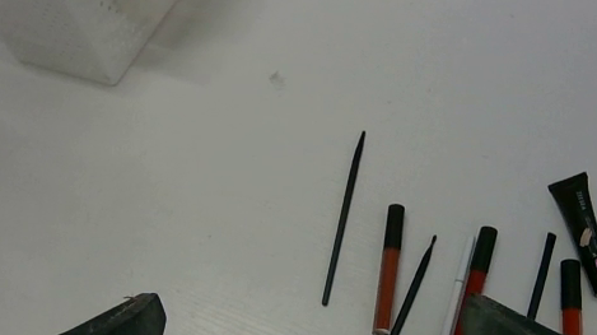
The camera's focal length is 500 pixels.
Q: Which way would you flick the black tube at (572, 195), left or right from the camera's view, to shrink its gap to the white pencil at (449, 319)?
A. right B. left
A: B
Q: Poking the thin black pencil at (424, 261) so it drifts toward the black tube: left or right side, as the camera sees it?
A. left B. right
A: A
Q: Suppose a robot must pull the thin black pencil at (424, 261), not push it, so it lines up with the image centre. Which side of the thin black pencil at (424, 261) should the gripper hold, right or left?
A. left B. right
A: A
